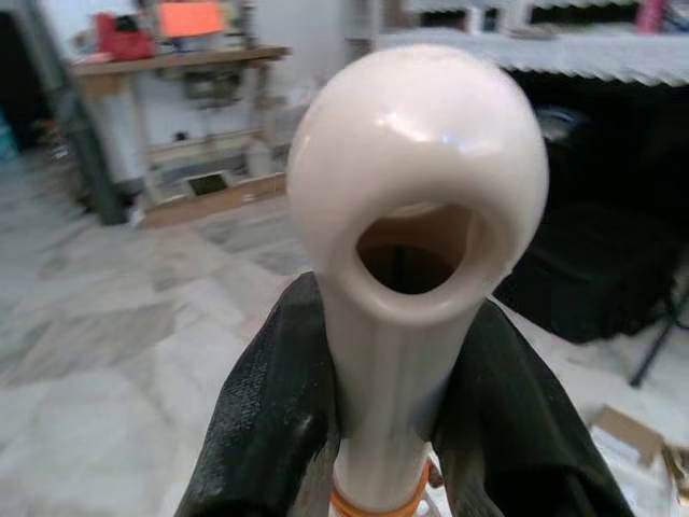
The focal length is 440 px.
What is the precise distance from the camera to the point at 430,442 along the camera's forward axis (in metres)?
0.09

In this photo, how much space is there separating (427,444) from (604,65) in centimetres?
149.7

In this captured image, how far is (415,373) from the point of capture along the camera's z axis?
6.3cm

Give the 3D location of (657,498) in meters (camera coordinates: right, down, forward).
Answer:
(0.597, 0.467, 0.847)

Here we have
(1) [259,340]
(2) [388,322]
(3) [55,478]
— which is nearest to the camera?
(2) [388,322]

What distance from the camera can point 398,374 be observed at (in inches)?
2.49

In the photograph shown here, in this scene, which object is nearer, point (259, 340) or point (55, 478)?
point (259, 340)

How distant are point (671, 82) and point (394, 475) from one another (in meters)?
1.44

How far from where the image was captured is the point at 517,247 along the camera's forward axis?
62mm

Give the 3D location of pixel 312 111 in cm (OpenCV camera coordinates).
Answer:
(-0.5, -2.2, 6.7)

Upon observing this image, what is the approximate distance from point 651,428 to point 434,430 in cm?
114.6

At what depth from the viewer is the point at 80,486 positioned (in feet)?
2.96

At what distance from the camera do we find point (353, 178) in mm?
60

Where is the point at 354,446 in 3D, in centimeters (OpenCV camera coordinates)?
(0.1, 3.5, 8.1)

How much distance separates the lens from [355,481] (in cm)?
9.2

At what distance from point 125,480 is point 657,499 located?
1.06 m

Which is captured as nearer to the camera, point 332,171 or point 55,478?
point 332,171

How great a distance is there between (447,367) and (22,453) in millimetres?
1236

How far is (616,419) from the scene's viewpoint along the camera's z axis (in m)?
0.94

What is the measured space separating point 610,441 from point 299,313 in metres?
1.09

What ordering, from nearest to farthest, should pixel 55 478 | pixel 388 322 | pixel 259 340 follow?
pixel 388 322
pixel 259 340
pixel 55 478

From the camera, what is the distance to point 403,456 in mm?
82
